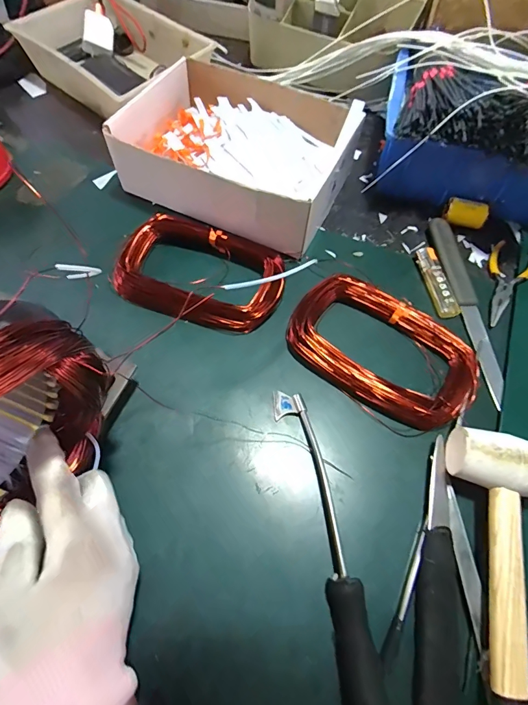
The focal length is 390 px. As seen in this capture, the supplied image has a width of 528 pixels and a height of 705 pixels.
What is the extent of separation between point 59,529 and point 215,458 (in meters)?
0.141

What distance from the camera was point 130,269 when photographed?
1.332 feet

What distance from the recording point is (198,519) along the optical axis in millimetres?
318

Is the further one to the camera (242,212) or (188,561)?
(242,212)

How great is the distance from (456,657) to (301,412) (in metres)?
0.206

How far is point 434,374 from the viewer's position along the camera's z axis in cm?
37.9

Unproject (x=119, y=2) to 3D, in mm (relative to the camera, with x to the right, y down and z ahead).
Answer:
(-216, -524, 579)

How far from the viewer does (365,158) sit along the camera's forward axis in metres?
0.535

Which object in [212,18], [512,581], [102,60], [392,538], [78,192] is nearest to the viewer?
[512,581]

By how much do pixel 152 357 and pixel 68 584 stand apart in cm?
20.9

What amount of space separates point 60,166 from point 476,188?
1.707ft

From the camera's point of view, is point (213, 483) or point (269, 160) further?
point (269, 160)

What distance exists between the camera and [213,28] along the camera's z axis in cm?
65.1

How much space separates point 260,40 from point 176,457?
61.0 centimetres

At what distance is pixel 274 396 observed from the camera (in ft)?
1.187

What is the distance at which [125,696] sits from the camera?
21.0cm

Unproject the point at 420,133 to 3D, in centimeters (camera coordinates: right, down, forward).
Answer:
(16.5, -23.2, 41.0)

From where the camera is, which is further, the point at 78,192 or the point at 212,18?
the point at 212,18

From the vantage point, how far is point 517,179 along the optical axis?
444mm

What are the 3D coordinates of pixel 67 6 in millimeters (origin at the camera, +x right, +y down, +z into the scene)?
(-291, -511, 572)

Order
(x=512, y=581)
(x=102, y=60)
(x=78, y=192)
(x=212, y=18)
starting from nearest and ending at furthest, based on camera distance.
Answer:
(x=512, y=581) → (x=78, y=192) → (x=102, y=60) → (x=212, y=18)

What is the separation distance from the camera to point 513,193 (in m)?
0.453
